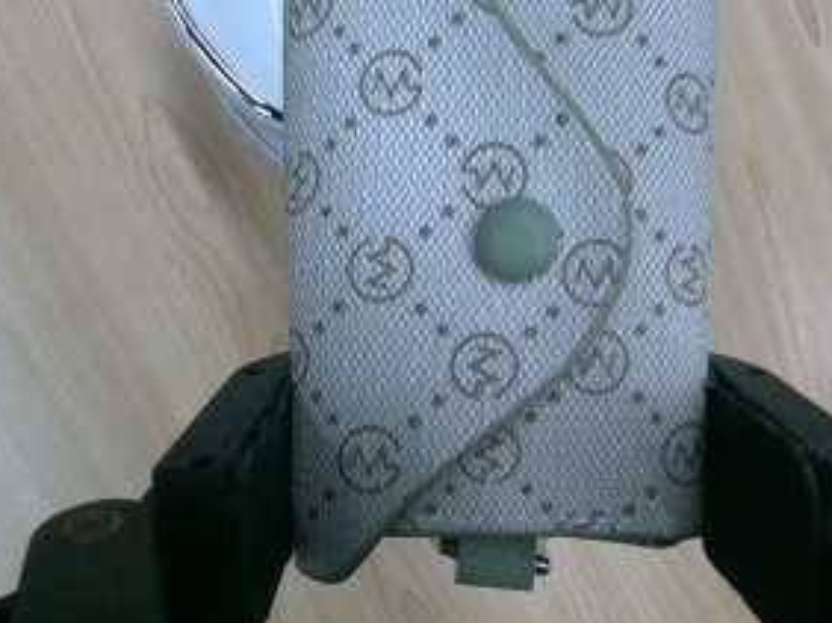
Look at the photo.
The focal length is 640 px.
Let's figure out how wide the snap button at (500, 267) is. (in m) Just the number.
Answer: 0.011
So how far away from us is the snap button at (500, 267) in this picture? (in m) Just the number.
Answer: 0.079
